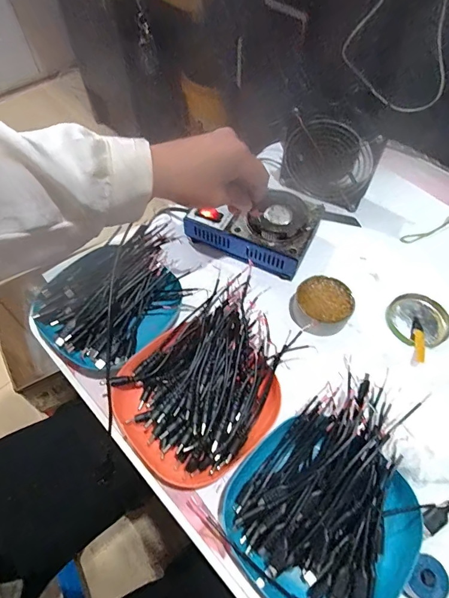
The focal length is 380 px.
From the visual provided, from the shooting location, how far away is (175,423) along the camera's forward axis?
13.24 inches

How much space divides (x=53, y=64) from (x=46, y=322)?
5.723 feet

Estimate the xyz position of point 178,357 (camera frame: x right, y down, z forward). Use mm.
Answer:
(-45, 58, 376)

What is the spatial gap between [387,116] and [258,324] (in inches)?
17.18

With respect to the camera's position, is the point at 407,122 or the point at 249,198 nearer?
the point at 249,198

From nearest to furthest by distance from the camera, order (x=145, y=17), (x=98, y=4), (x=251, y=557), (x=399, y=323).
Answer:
(x=251, y=557) < (x=399, y=323) < (x=145, y=17) < (x=98, y=4)

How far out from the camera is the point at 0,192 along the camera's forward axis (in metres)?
0.29

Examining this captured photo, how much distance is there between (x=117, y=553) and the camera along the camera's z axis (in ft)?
2.41

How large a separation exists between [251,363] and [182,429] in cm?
8.7

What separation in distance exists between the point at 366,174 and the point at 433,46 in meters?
0.19

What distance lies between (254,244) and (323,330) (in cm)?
12.6

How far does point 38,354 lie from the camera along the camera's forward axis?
0.91m

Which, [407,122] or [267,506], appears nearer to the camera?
[267,506]

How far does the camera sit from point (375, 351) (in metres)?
0.41

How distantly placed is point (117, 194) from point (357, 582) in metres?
0.36

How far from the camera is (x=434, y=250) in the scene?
0.49 meters

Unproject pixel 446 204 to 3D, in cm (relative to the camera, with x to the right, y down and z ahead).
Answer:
(31.1, -13.3, 53.2)

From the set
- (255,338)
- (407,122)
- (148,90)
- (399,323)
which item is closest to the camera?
(255,338)

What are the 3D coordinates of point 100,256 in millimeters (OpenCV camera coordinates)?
(-144, -50, 439)

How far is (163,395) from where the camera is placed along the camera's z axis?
1.139 ft

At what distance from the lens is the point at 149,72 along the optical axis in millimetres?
981

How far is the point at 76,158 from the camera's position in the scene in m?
0.30
